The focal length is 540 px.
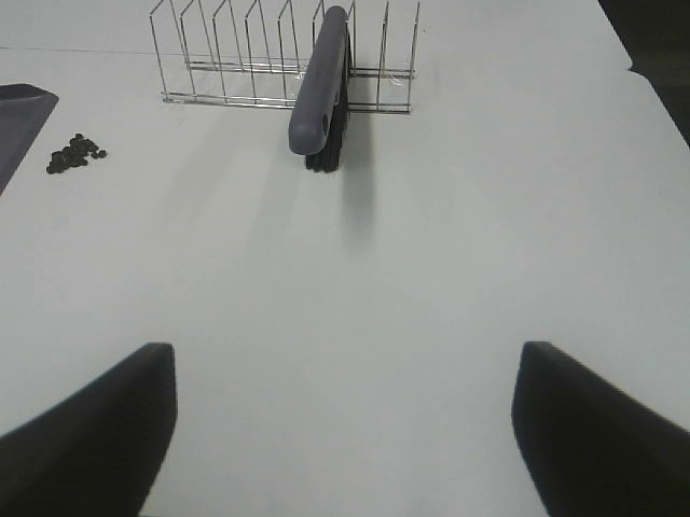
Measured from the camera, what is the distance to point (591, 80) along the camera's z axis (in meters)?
0.677

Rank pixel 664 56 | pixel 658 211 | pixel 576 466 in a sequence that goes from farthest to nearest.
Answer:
pixel 664 56
pixel 658 211
pixel 576 466

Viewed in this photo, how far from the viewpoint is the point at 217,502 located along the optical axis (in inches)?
13.42

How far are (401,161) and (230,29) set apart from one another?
377mm

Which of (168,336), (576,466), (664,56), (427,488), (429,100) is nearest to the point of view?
(576,466)

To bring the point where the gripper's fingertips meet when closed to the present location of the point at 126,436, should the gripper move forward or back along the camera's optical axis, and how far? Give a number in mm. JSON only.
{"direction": "back", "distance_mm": 26}

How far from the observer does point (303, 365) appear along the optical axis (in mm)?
405

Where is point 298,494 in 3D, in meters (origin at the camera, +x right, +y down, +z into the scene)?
(-0.030, 0.162, 0.344)

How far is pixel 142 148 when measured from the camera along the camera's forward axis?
59.2cm

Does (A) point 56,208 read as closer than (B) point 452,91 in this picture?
Yes

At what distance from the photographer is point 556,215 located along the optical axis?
0.513m

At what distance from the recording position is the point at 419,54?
2.403 ft

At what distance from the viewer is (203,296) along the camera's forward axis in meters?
0.450

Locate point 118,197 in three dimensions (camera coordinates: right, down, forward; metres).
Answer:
(-0.225, -0.041, 0.538)

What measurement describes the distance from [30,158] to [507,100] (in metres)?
0.540

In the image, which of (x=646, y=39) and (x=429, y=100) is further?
(x=646, y=39)

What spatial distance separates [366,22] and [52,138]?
45.4cm

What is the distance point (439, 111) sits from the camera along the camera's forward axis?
2.090 ft

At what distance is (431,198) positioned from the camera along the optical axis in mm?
532

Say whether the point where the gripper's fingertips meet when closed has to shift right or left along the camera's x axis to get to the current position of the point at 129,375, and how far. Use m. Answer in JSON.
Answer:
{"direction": "left", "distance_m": 0.039}

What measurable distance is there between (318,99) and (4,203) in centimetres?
34.1

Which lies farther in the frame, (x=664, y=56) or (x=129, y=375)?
(x=664, y=56)

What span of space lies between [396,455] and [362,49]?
556 millimetres

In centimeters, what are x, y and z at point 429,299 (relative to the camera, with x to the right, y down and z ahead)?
(6.9, 5.0, 44.6)

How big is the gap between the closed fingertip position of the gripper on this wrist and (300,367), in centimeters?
29.3

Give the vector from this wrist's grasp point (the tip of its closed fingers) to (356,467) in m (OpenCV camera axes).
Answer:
(0.007, 0.118, 0.234)

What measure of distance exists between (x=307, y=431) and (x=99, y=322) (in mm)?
193
